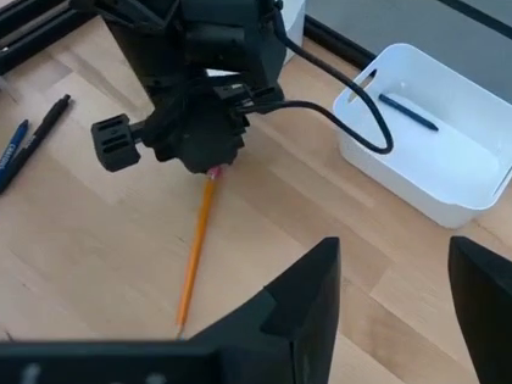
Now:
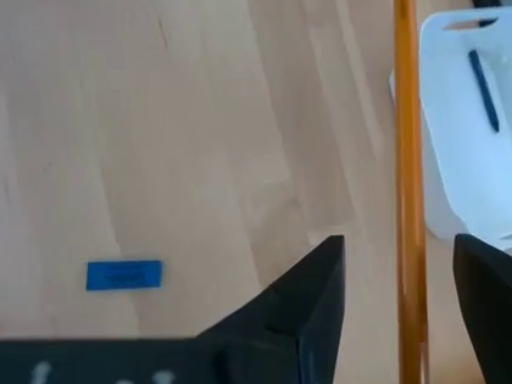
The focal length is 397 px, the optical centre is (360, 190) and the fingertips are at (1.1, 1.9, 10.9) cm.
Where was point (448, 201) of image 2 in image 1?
[436, 199]
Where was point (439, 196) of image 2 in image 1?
[428, 200]
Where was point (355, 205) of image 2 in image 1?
[384, 252]
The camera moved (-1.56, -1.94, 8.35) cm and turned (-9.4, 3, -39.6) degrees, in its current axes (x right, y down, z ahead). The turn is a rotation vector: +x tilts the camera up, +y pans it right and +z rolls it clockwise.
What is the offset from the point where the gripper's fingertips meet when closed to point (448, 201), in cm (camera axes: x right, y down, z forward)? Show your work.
In image 1: (436, 199)
Lens distortion: small
Corrected for the turn = (436, 199) rotated by (9.4, -3, 39.6) degrees = (415, 178)
Shift in x = 415 − 448 = -33 px
Pixels from centre = 415 − 360 = 55 px
Depth = (focal length × move right − pixels from centre × move ahead) ÷ shift = (397 × (-1.56) − 55 × 8.35) ÷ (-33) = (-619.32 − 459.25) ÷ (-33) = -1078.57 ÷ (-33) = 32.7 cm
Right of the camera = (x − centre x) × depth ÷ focal length = (448 − 360) × 32.7 ÷ 397 = 7.2 cm
Down from the camera = (y − centre y) × depth ÷ focal length = (201 − 190) × 32.7 ÷ 397 = 0.9 cm
From the fingertips = (right, down, depth) − fingertips = (7.2, 0.9, 32.7) − (1.1, 1.9, 10.9) = (6.1, -1.0, 21.8) cm
Between the fingers? no
